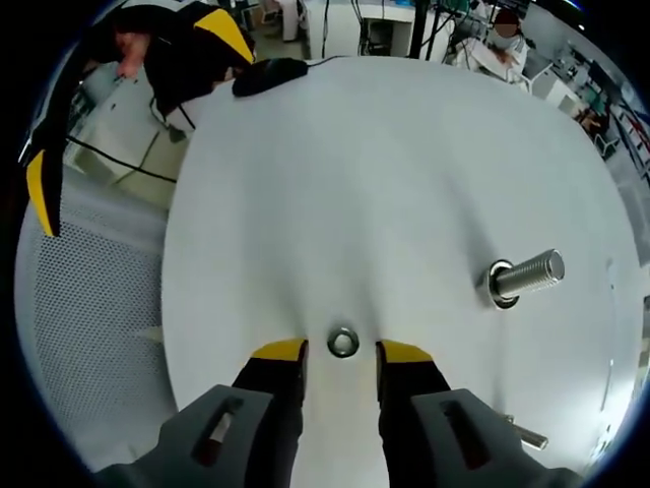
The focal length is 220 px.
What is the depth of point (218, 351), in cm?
12.1
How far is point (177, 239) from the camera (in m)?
0.15
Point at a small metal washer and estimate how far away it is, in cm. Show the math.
Position in the image: (343, 344)
Edges: (327, 341), (359, 341)
Size in pixels = 359 - 327 = 32 px
Real size: about 1.9 cm
Distance = focal length * real size / size in pixels = 220 * 1.9 / 32 = 13.1 cm
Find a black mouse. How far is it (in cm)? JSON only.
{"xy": [269, 73], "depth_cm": 20.2}
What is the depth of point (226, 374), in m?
0.12
